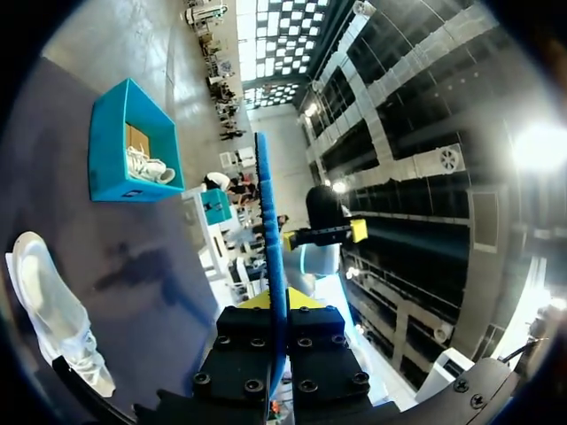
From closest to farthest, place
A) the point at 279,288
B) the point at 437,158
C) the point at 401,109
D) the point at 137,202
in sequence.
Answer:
1. the point at 279,288
2. the point at 137,202
3. the point at 437,158
4. the point at 401,109

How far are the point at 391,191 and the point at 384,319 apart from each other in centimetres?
543.0

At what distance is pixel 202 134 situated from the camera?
5.11 metres

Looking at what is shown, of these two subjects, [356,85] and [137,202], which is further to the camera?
[356,85]

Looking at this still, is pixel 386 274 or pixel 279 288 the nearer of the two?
pixel 279 288

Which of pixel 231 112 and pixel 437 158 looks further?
pixel 231 112

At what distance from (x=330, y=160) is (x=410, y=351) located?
949.9 centimetres

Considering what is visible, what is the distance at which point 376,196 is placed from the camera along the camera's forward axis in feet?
21.23

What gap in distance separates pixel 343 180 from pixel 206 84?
7.92m

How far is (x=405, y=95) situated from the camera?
3988 millimetres

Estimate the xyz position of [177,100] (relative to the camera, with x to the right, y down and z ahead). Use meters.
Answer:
(-2.312, -2.588, 3.090)

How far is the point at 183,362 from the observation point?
41.6 cm

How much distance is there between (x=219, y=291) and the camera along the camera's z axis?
9.333ft

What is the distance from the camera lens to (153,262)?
1.653 ft

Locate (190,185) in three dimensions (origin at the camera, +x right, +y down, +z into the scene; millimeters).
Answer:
(-1835, -630, 3399)

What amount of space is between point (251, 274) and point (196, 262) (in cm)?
336.2

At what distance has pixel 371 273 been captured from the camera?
708.0cm

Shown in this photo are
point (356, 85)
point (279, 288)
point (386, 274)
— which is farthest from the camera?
point (386, 274)

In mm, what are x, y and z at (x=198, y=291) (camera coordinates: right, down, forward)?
(-404, 365, 799)

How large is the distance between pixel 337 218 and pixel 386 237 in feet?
22.88

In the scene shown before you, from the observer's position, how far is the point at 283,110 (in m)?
8.37

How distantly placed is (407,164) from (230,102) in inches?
309.19

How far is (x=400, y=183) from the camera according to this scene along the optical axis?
532.0 centimetres
